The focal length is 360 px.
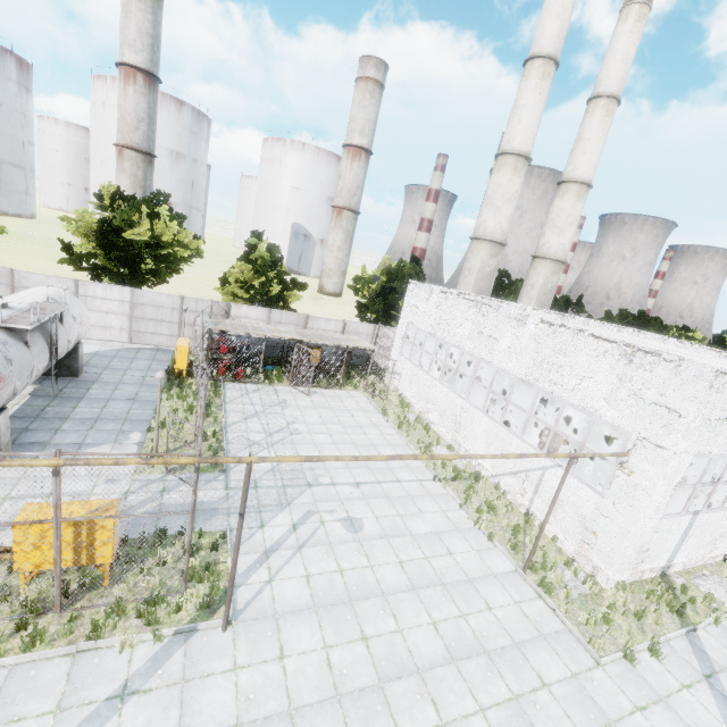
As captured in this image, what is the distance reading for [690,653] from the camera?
1053 cm

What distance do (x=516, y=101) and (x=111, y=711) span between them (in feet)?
118

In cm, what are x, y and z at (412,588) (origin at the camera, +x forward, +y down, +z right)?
(1056, 655, 144)

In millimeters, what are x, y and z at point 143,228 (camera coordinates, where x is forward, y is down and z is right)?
(23578, -8731, -14257)

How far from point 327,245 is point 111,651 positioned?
71.4 metres

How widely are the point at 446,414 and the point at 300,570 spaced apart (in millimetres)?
12741

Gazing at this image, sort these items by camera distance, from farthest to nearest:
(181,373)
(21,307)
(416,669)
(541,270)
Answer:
(541,270) > (181,373) > (21,307) > (416,669)

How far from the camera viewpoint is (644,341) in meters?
30.2

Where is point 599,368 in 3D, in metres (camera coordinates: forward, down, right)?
(13.11, 0.18, 8.50)

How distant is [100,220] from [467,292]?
2586 centimetres

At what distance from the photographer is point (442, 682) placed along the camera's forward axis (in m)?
8.31

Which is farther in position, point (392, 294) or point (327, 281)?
point (327, 281)

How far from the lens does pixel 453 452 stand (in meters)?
19.0

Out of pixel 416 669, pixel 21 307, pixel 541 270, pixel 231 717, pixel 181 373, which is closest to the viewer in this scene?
pixel 231 717

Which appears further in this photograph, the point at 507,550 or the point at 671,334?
the point at 671,334

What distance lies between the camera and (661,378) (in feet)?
37.1

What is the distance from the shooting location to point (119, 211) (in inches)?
922

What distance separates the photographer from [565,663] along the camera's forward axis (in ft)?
30.8

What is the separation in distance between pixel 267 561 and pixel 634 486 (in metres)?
11.7

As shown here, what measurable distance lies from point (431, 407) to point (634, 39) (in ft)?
104

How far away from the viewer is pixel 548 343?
15.1 metres

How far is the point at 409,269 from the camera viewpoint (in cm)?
3142
